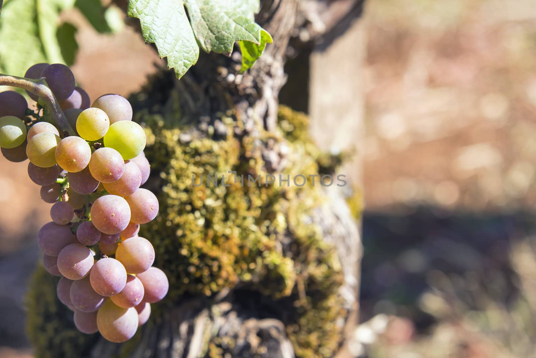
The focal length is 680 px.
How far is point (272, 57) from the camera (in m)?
0.324
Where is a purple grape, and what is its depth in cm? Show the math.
Position in the image: (110, 214)
Endpoints: (93, 202), (126, 226)
Size in pixels = √((126 - 93)² + (226 - 202)²) = 41 px
True size ≈ 1.4 cm
Depth = focal length × true size / size in pixels = 680 × 1.4 / 41 = 23.2 cm
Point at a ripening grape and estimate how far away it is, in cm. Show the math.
Position in the image: (126, 138)
Endpoints: (108, 131), (144, 146)
Size in pixels = √((144 - 108)² + (146 - 131)²) = 39 px
True size ≈ 1.3 cm
Depth = focal length × true size / size in pixels = 680 × 1.3 / 39 = 22.7 cm
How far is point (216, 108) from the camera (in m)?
0.326
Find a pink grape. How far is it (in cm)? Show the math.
Position in the image: (117, 322)
Endpoints: (97, 311), (135, 333)
Size in pixels = √((135 - 97)² + (333 - 311)²) = 44 px
True size ≈ 1.6 cm
Depth = focal length × true size / size in pixels = 680 × 1.6 / 44 = 24.7 cm
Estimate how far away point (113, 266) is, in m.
0.232
